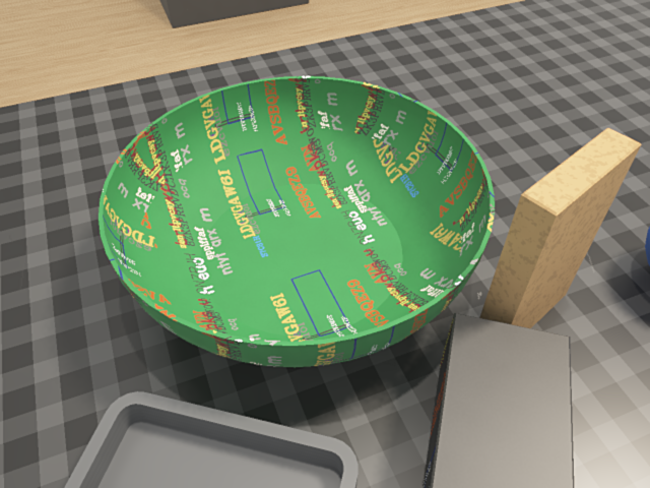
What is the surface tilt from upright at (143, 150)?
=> About 7 degrees
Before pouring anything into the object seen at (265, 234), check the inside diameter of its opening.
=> About 186 millimetres
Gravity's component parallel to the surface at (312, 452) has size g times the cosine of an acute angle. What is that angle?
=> About 0 degrees
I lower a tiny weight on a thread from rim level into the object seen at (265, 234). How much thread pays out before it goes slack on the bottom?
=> About 52 millimetres
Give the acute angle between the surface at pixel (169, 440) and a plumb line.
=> About 90 degrees
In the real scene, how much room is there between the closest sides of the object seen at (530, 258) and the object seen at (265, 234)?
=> About 8 millimetres
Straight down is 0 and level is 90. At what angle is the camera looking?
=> About 42 degrees
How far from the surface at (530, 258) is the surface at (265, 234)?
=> About 155 millimetres
